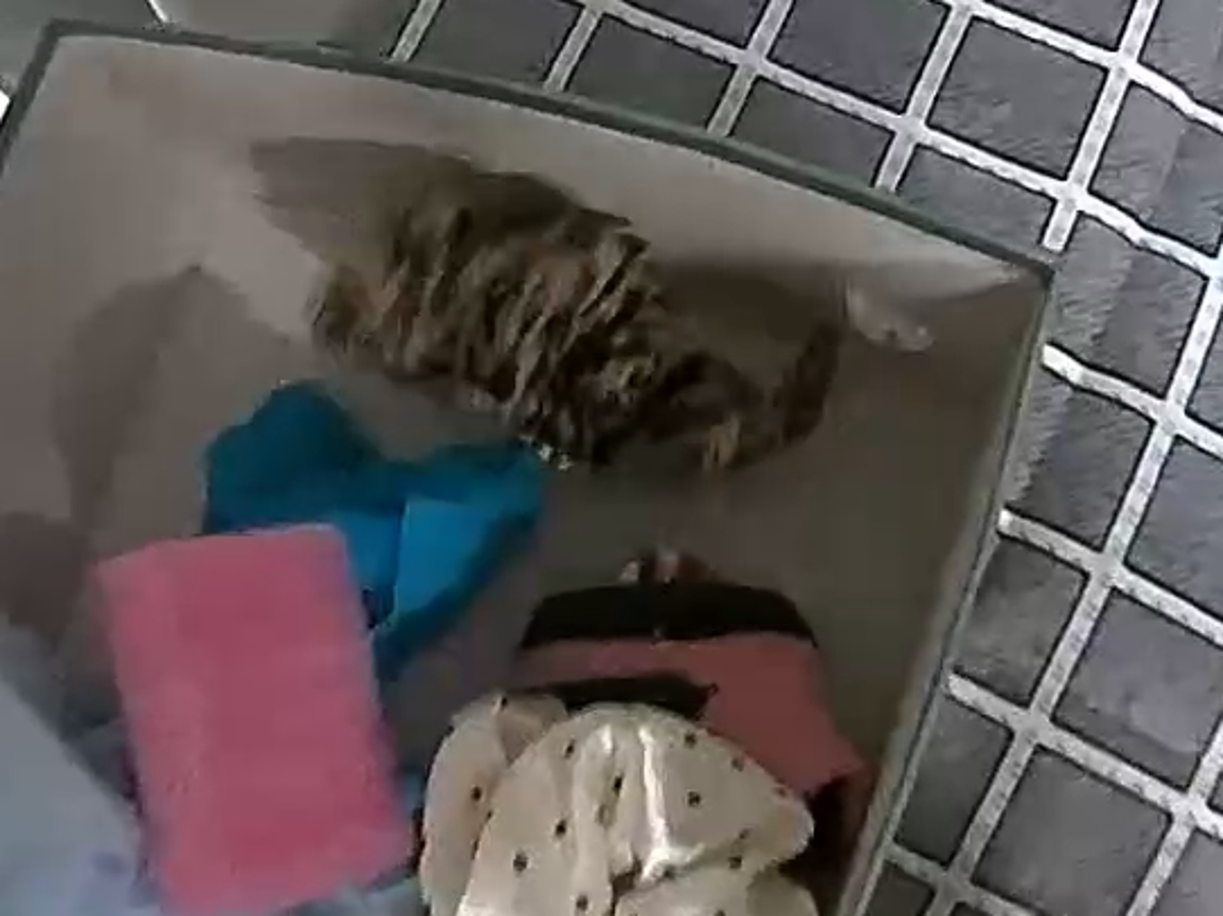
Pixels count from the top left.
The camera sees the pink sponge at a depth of 24.8 centimeters.
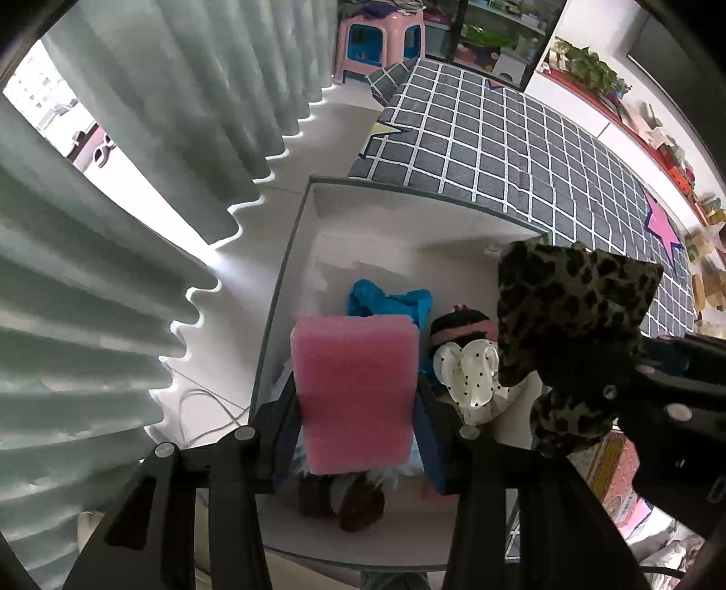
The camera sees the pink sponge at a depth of 9.7 centimeters.
